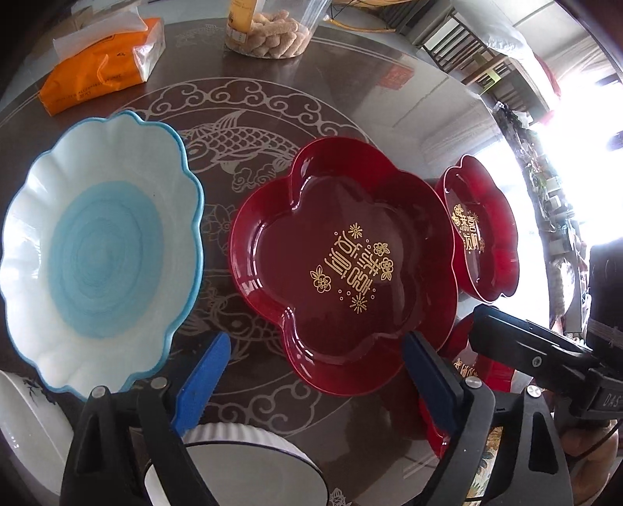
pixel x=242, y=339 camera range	15.4 centimeters
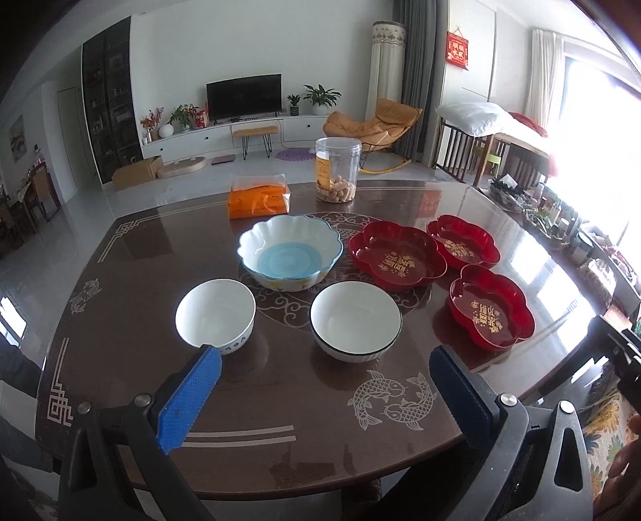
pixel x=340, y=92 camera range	237.2 centimeters
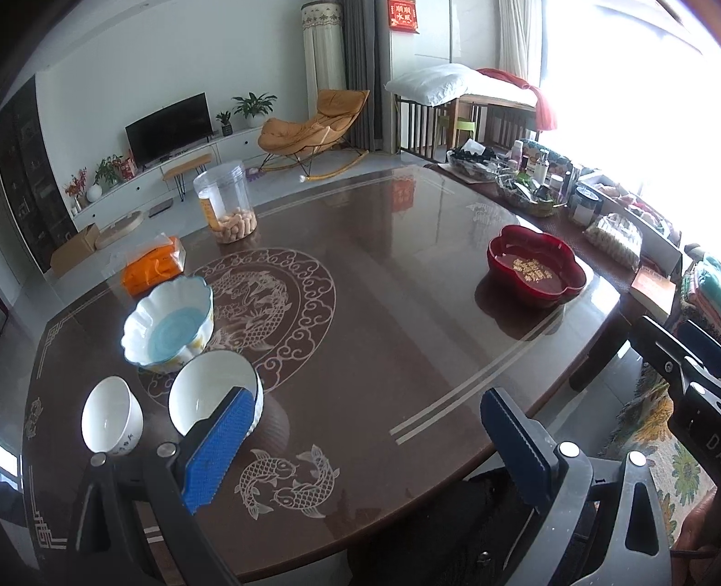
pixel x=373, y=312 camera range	39.8 centimeters
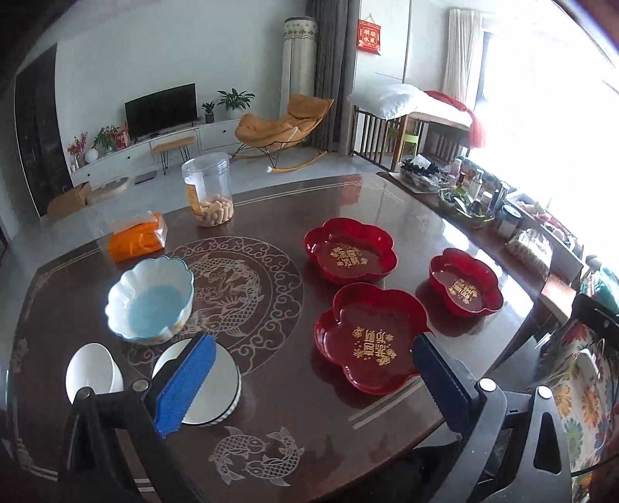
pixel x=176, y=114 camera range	199.0 centimeters
